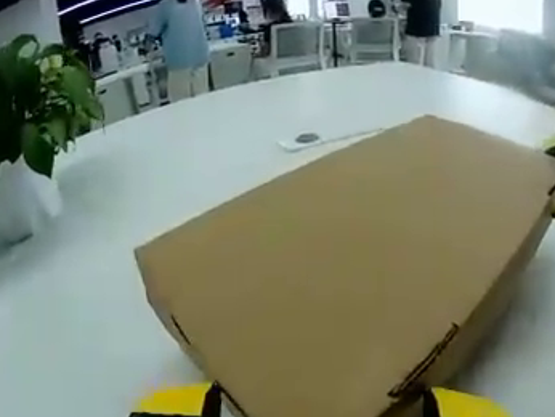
The spot at (x=478, y=377) lies at roughly seven inches from the camera.
The distance from the camera to the spot at (x=89, y=29) is two hundred inches.
The straight-line distance between the spot at (x=183, y=79) and the spot at (x=133, y=26) is one hundred sixty-six inches.
Relative to the camera, the spot at (x=133, y=26) sits at a depth of two hundred eleven inches.
The 3D distance between the spot at (x=424, y=291) and the spot at (x=89, y=29) comes to two hundred eighty inches.
In this image, the depth of the spot at (x=424, y=291) is roughly five inches.
Out of the spot at (x=183, y=79) and the spot at (x=283, y=145), the one further from the camera is the spot at (x=183, y=79).
The spot at (x=493, y=336) is at a depth of seven inches.
